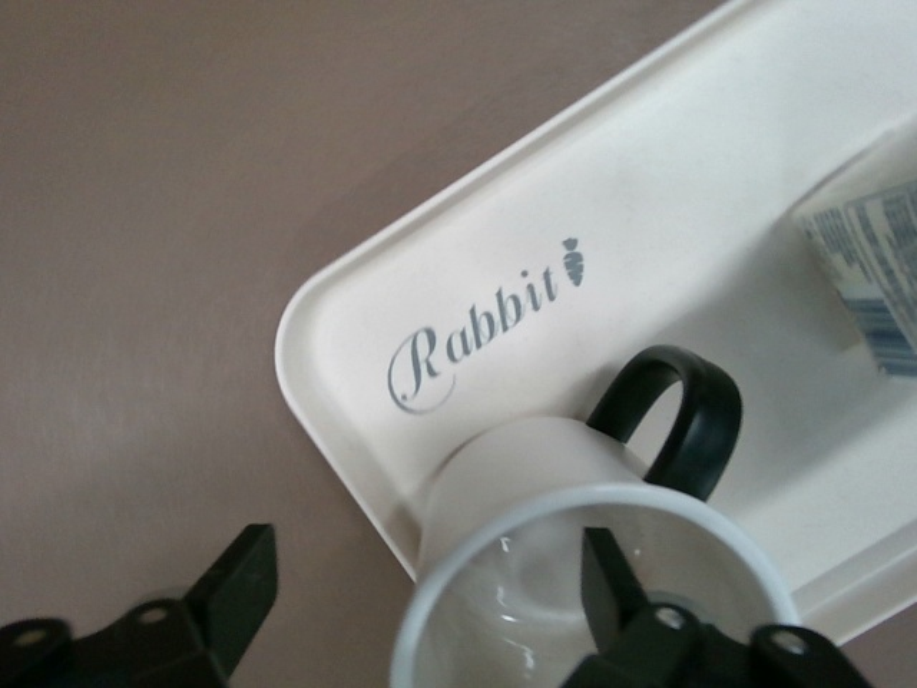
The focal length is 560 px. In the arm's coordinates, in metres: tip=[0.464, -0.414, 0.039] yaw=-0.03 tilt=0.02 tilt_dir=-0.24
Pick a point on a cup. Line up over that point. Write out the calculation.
Cup: pixel (495, 617)
Spot straight below the gripper: (428, 560)
Error right in the image ~ 0.022 m
Error up in the image ~ -0.042 m
Image right, in the arm's axes = (cos(yaw), sin(yaw)) = (cos(-0.03), sin(-0.03)) = (1.000, -0.030)
Image up, in the arm's axes = (-sin(yaw), cos(yaw)) = (0.030, 1.000)
Move = error right * image right + error up * image up = 0.022 * (1.000, -0.030) + (-0.042) * (0.030, 1.000) = (0.021, -0.043) m
Target = tip + move = (0.464, -0.414) + (0.021, -0.043) = (0.485, -0.457) m
Distance to move = sqrt(0.021**2 + (-0.043)**2) = 0.048 m
Lined up already (within 0.02 m)? 0.048 >= 0.02, so no
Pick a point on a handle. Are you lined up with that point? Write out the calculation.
Handle: pixel (689, 465)
Spot straight below the gripper: (428, 560)
Error right in the image ~ 0.063 m
Error up in the image ~ 0.037 m
Image right, in the arm's axes = (cos(yaw), sin(yaw)) = (cos(-0.03), sin(-0.03)) = (1.000, -0.030)
Image up, in the arm's axes = (-sin(yaw), cos(yaw)) = (0.030, 1.000)
Move = error right * image right + error up * image up = 0.063 * (1.000, -0.030) + 0.037 * (0.030, 1.000) = (0.064, 0.035) m
Target = tip + move = (0.464, -0.414) + (0.064, 0.035) = (0.528, -0.379) m
Distance to move = sqrt(0.064**2 + 0.035**2) = 0.073 m
Lined up (within 0.02 m)? 0.073 >= 0.02, so no
